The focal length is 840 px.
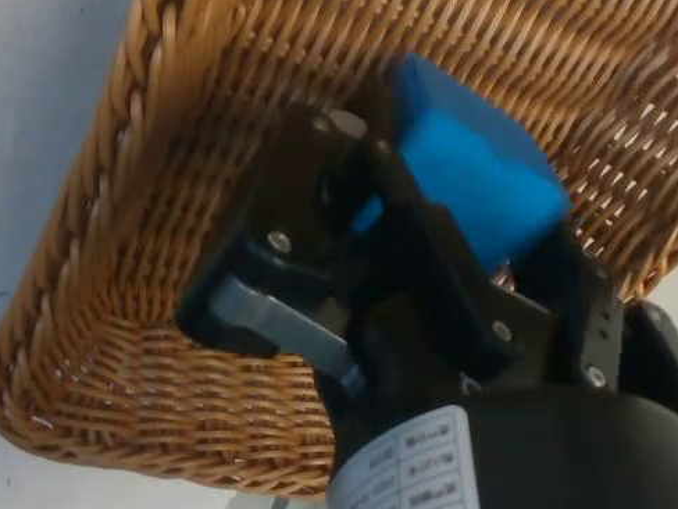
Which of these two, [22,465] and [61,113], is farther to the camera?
[22,465]

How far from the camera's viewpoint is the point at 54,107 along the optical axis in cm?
27.7

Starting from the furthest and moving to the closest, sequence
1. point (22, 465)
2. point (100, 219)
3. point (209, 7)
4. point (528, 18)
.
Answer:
point (22, 465) > point (528, 18) > point (100, 219) > point (209, 7)

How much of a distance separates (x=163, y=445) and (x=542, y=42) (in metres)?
0.194

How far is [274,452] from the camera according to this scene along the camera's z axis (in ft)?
1.093

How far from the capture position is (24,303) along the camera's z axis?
24.8 centimetres

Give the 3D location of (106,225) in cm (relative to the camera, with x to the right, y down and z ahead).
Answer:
(-6.4, -0.8, 23.6)

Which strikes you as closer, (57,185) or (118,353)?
(57,185)

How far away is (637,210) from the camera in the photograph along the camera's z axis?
0.922 ft

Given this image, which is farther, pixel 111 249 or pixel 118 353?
pixel 118 353

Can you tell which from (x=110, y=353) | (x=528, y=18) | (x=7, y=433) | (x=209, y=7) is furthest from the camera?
(x=110, y=353)

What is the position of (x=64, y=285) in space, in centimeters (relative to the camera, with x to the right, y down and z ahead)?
(-7.9, 0.9, 24.5)

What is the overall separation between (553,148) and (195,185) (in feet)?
0.415

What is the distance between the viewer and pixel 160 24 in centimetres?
20.0

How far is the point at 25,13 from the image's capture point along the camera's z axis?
0.255 metres

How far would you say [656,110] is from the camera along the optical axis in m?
0.274

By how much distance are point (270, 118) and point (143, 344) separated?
4.24 inches

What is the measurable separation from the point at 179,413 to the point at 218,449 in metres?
0.020

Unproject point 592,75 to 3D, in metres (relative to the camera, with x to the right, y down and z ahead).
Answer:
(0.084, -0.059, 0.282)

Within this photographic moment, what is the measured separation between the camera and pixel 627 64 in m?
0.283

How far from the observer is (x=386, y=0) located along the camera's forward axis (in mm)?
252

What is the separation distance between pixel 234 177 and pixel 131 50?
9.0 centimetres
